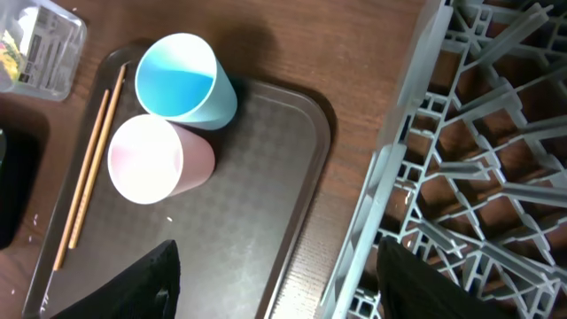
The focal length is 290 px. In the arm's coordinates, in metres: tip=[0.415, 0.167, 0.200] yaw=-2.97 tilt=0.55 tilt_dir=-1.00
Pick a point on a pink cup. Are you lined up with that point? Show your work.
Pink cup: pixel (156, 181)
Going straight down, the gripper lands at: (327, 207)
Error right in the image ≈ -0.145 m
Error up in the image ≈ 0.025 m
Image right, in the arm's axes = (cos(yaw), sin(yaw)) = (cos(-2.97), sin(-2.97)) = (-0.985, -0.171)
Image up, in the arm's axes = (-sin(yaw), cos(yaw)) = (0.171, -0.985)
Move = error right × image right + error up × image up = -0.145 × (-0.985, -0.171) + 0.025 × (0.171, -0.985) = (0.147, 0.000) m
Goal = tip + move = (0.415, 0.167) + (0.147, 0.000) = (0.562, 0.167) m
Length of the move = √(0.147² + 0.000²) = 0.147 m
Lined up (within 0.02 m)? 0.147 ≥ 0.02, so no
